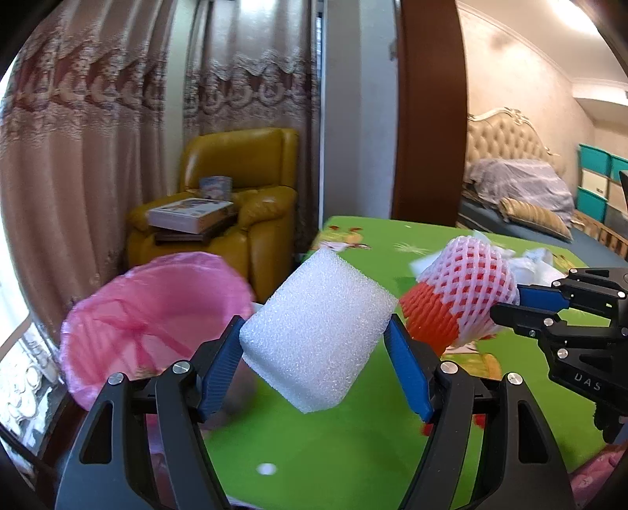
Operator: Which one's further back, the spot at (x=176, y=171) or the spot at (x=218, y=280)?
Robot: In this photo, of the spot at (x=176, y=171) and the spot at (x=218, y=280), the more distant one is the spot at (x=176, y=171).
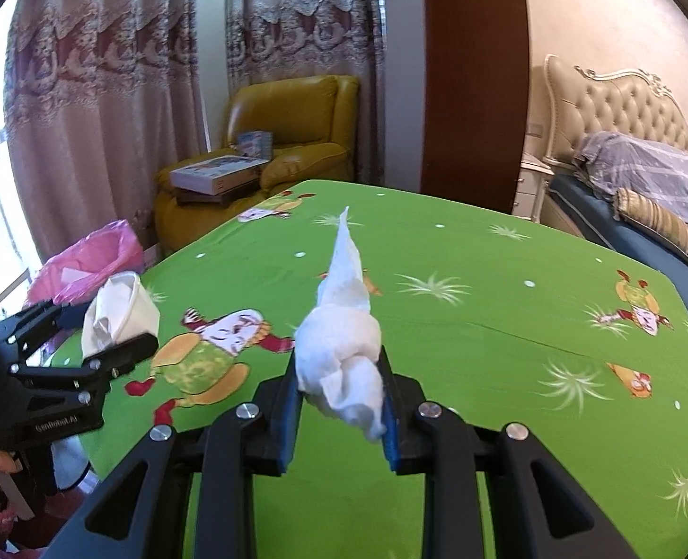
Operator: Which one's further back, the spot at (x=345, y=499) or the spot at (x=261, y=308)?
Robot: In this photo, of the spot at (x=345, y=499) and the spot at (x=261, y=308), the more distant one is the spot at (x=261, y=308).
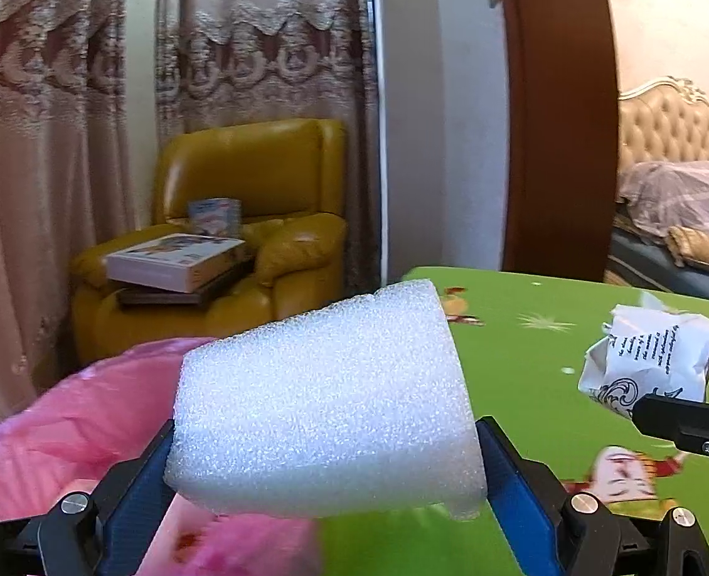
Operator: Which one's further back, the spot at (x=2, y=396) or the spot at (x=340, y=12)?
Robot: In this photo, of the spot at (x=2, y=396) and the spot at (x=340, y=12), the more distant one is the spot at (x=340, y=12).
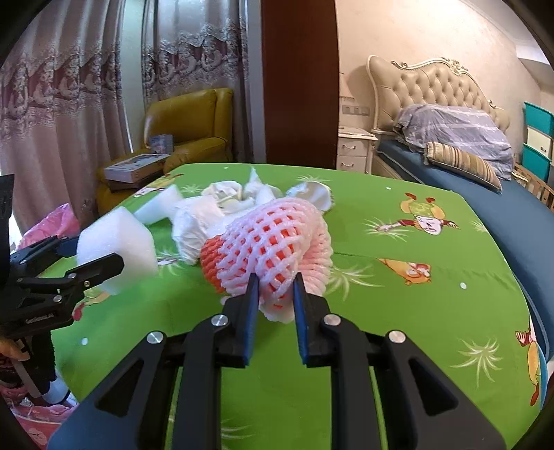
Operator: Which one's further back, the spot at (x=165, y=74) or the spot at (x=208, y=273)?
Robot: In this photo, of the spot at (x=165, y=74) and the spot at (x=208, y=273), the more distant one is the spot at (x=165, y=74).
